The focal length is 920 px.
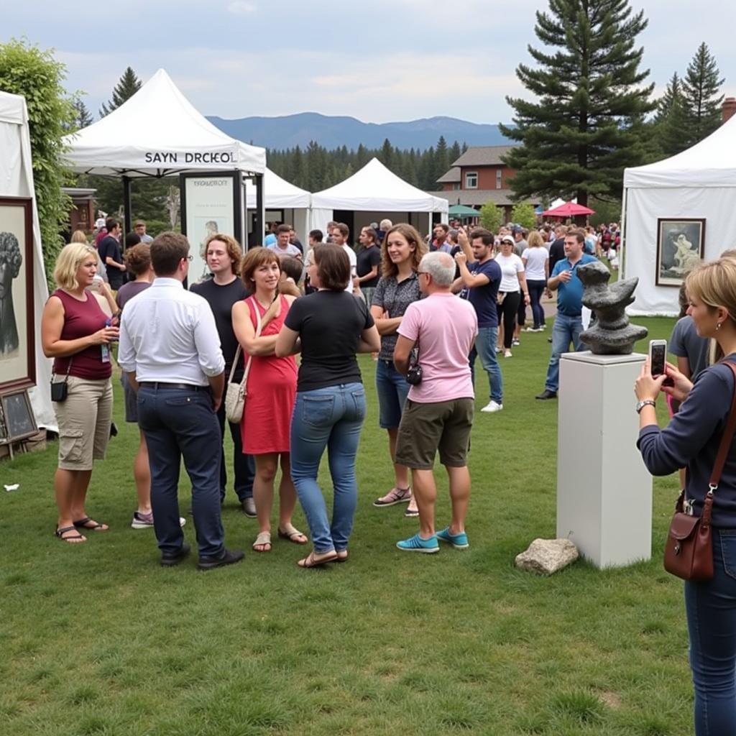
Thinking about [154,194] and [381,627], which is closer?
[381,627]

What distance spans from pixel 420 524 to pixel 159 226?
162 ft

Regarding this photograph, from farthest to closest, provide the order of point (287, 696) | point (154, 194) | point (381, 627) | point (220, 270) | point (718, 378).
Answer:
point (154, 194) → point (220, 270) → point (381, 627) → point (287, 696) → point (718, 378)

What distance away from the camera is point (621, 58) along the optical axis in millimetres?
48781

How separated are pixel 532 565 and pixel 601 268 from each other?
175 cm

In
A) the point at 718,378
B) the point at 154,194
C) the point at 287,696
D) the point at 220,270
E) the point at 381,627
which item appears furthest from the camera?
the point at 154,194

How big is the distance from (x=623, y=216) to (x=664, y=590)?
14.2 m

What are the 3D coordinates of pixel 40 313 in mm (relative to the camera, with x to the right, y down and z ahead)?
(-2972, -499, 8367)

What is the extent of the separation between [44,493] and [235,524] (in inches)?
69.9

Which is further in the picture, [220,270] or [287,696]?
[220,270]

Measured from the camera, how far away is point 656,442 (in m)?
2.80

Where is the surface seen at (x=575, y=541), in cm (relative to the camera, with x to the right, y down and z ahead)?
(119, 100, 529)

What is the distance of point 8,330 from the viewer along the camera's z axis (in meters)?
7.82

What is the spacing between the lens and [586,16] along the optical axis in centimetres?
4916

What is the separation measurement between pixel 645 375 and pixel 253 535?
353cm

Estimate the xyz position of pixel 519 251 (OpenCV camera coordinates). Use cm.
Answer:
(340, -262, 2069)

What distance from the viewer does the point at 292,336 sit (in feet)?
16.5

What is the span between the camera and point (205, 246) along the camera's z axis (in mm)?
6031

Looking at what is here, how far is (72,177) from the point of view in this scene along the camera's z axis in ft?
36.1

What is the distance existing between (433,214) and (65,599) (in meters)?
32.4

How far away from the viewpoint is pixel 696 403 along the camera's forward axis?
267cm

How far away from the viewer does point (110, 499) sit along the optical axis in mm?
6891
